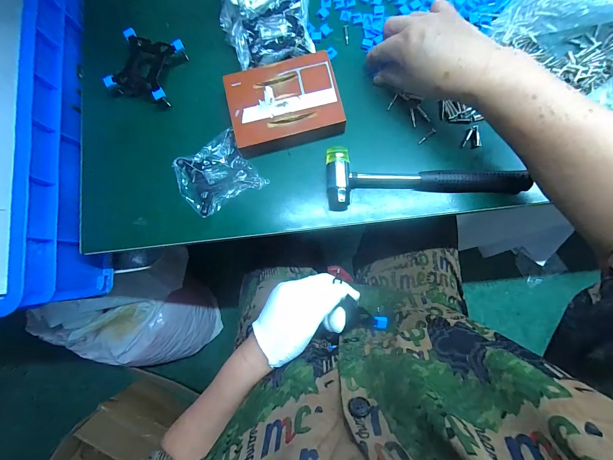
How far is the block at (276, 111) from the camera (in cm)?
36.0
